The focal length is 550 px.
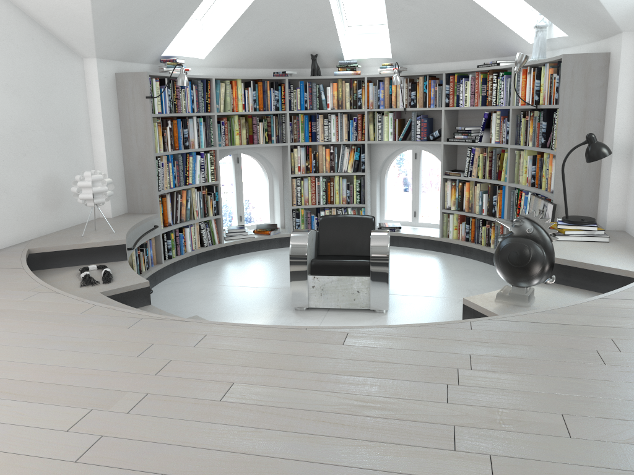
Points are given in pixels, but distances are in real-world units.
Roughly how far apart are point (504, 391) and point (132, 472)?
4.02 ft

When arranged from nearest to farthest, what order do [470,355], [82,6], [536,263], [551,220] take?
[470,355]
[536,263]
[82,6]
[551,220]

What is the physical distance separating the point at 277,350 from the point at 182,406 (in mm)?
510

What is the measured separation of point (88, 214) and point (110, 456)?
3909mm

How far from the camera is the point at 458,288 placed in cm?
512

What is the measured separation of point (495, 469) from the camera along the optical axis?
149 cm

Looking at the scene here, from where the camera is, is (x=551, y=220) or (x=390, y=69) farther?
(x=390, y=69)

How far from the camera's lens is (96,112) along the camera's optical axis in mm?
5074

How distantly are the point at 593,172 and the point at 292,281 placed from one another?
2617mm

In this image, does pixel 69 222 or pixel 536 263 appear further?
pixel 69 222

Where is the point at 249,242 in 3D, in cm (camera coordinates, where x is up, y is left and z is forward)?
(-25, 81, 656)

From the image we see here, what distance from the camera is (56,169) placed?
4.67m

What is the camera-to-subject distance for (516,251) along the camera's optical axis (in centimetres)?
309

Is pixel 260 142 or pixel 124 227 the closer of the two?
pixel 124 227

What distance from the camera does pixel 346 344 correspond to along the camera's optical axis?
2304mm

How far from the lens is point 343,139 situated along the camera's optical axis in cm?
669

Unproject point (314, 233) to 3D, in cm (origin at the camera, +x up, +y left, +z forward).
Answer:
(-11, 2, 493)

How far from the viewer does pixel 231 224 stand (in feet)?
82.7

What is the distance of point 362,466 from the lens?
152cm

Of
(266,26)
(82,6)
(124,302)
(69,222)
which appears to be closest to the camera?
(124,302)

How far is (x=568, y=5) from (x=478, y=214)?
2.39m

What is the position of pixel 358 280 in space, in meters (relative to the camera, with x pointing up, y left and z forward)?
(-0.49, -0.34, 4.51)

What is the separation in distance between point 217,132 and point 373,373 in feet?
14.8
